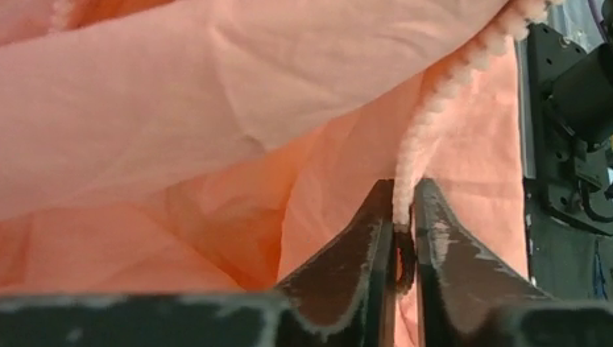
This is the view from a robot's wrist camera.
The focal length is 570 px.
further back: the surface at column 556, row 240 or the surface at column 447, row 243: the surface at column 556, row 240
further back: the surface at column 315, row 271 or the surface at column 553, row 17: the surface at column 553, row 17
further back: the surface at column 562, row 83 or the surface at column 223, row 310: the surface at column 562, row 83
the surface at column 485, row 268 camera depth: 3.4 inches
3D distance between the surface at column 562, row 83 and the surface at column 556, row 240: 4.9 inches
